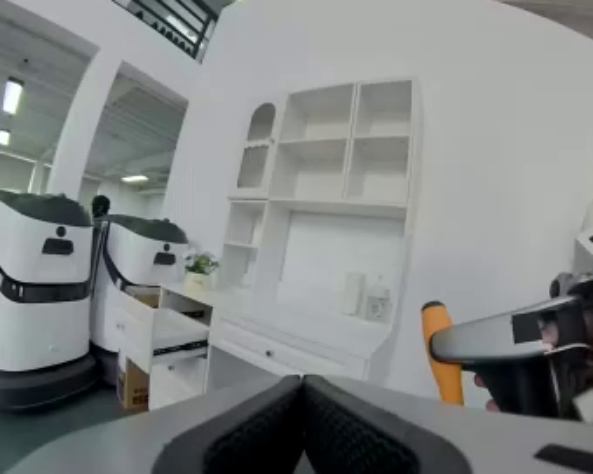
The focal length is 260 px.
Query: how far away is the surface at (489, 196) from the surface at (77, 373)
Result: ~223.4 centimeters.
Query: How far is the surface at (335, 42) from where the picture was taken?
Result: ~159.6 centimeters.
Query: Say the depth of the surface at (368, 176).
Result: ~134.7 centimeters.
Query: Where along the depth axis is the surface at (449, 161), counting from the camera?
Result: ~114.6 centimeters.
